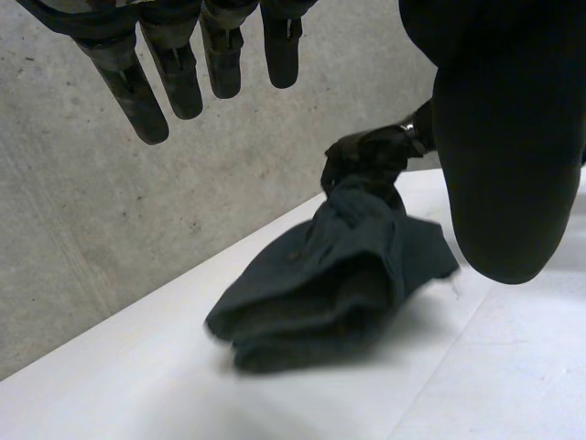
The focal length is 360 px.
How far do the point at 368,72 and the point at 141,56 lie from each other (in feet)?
2.21

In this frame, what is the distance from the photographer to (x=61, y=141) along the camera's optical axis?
57.7 centimetres

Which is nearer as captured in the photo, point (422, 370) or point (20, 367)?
point (422, 370)

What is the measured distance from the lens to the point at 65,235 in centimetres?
58.3

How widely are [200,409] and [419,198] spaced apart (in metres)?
0.49

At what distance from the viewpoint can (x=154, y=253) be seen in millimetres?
676

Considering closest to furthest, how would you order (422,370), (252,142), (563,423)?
(563,423)
(422,370)
(252,142)

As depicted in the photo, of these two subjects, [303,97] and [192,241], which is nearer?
[192,241]

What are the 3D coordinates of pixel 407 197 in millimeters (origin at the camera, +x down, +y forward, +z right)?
(-48, 671, 213)

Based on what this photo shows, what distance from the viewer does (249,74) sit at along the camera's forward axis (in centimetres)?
80.5

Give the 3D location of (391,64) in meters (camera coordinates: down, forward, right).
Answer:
(-0.509, 1.149, 0.313)

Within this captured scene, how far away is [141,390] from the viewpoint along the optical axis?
37.9 cm

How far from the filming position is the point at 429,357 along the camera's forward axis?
11.48 inches

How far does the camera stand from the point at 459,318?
0.32 metres

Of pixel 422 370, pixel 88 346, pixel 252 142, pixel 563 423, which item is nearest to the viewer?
pixel 563 423

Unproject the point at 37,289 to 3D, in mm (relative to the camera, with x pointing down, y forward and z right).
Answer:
(104, 558, -403)

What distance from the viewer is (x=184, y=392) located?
35.1 centimetres

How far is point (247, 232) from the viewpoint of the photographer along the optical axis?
808mm

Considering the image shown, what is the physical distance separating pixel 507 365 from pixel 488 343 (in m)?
0.03

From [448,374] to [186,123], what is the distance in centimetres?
63.4

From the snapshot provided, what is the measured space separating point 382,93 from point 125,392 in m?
1.04

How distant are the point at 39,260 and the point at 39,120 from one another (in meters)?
0.22

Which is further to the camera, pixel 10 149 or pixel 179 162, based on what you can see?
pixel 179 162
